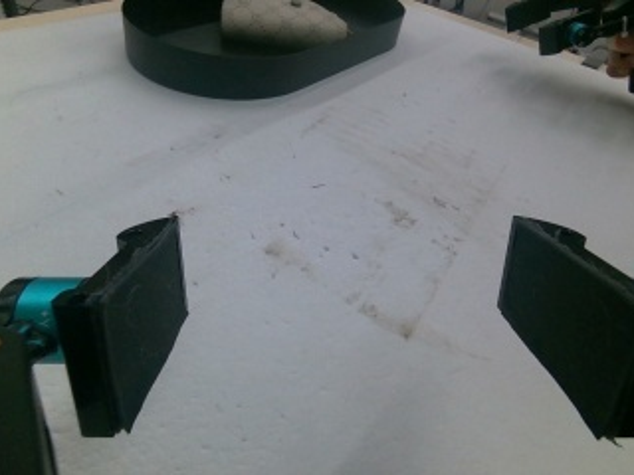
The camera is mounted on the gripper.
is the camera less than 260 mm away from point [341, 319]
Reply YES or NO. YES
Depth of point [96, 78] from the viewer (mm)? 290 mm
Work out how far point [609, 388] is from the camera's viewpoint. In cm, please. 7.4 cm
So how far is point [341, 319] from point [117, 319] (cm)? 11.7 cm
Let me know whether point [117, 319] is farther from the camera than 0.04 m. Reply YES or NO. YES
